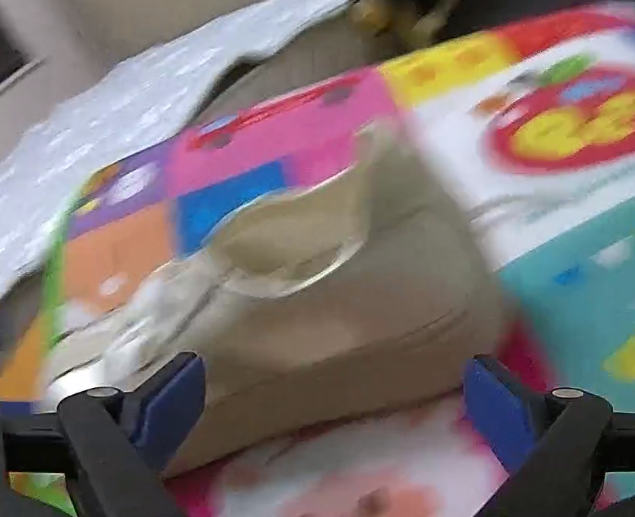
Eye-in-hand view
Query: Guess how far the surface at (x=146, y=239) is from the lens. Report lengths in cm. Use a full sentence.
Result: Seen from the camera, the surface at (x=146, y=239) lies at a depth of 44.2 cm.
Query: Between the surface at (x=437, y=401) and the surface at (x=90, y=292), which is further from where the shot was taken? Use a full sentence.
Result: Of the surface at (x=90, y=292) and the surface at (x=437, y=401), the more remote from the camera is the surface at (x=90, y=292).
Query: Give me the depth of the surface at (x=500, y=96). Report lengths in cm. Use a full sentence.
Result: Relative to the camera, the surface at (x=500, y=96) sits at a depth of 38.7 cm.
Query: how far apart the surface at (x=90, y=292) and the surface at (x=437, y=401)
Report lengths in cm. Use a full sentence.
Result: The vector from the surface at (x=90, y=292) to the surface at (x=437, y=401) has a length of 31.1 cm.
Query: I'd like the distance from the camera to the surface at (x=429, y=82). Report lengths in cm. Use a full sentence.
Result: Along the camera's viewing axis, the surface at (x=429, y=82) is 43.9 cm out.
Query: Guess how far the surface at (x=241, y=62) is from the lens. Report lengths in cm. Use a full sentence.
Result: The range from the camera to the surface at (x=241, y=62) is 89.8 cm.
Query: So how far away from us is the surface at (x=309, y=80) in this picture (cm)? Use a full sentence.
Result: From where the picture was taken, the surface at (x=309, y=80) is about 97.5 cm away.
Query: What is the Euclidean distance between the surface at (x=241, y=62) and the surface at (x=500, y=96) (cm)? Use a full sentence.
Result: In the real scene, the surface at (x=241, y=62) and the surface at (x=500, y=96) are separated by 60.6 cm, point to point.
